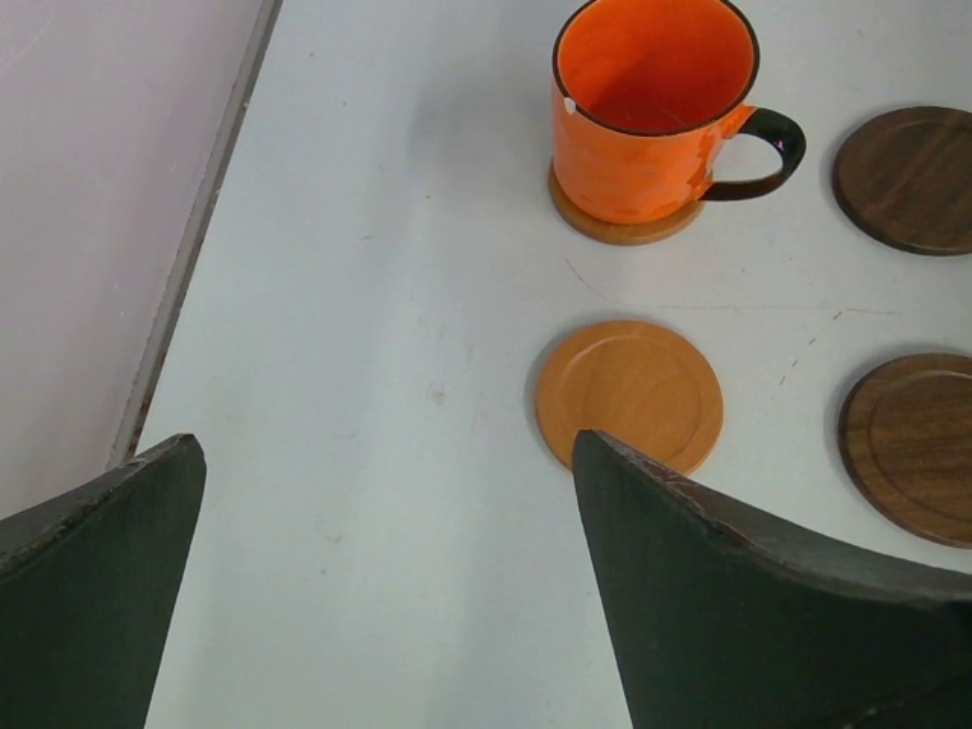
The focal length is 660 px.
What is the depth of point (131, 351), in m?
0.426
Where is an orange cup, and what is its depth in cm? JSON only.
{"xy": [653, 56], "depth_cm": 33.1}
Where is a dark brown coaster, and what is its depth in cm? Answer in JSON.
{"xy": [930, 166], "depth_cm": 34.0}
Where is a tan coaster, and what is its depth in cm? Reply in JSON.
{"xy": [626, 378], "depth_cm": 33.3}
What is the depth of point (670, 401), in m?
0.325
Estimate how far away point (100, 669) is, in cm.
9.8
